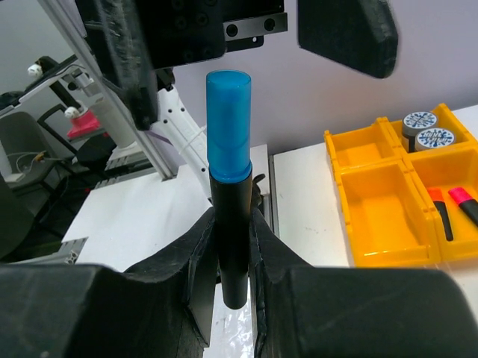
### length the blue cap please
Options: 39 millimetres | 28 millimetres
39 millimetres

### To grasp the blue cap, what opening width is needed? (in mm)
15 millimetres

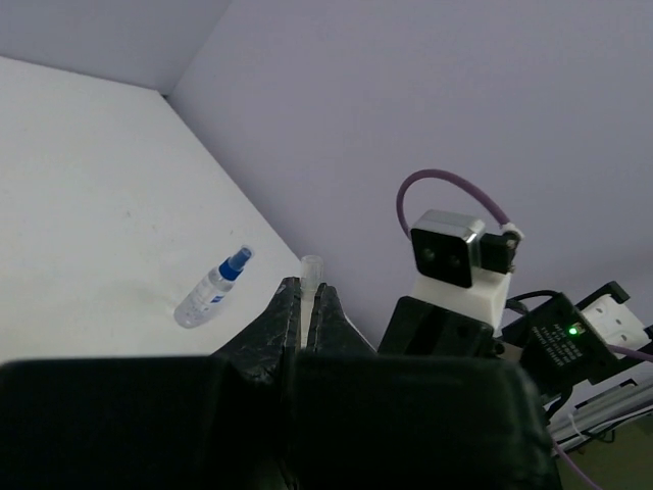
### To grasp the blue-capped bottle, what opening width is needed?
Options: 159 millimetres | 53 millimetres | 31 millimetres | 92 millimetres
31 millimetres

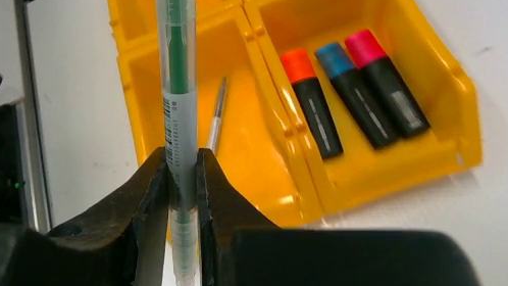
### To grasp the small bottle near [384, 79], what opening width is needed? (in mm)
26 millimetres

